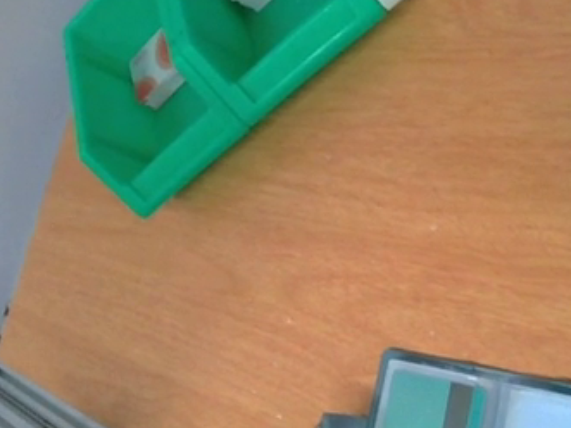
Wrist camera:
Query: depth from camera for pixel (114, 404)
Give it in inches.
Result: 21.0
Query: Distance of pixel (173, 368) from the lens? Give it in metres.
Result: 0.501
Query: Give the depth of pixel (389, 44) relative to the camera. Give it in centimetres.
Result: 45.0
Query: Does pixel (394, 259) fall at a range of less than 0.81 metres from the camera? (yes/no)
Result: yes
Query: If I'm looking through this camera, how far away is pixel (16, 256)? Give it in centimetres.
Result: 76.1
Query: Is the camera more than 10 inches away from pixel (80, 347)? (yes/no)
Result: yes
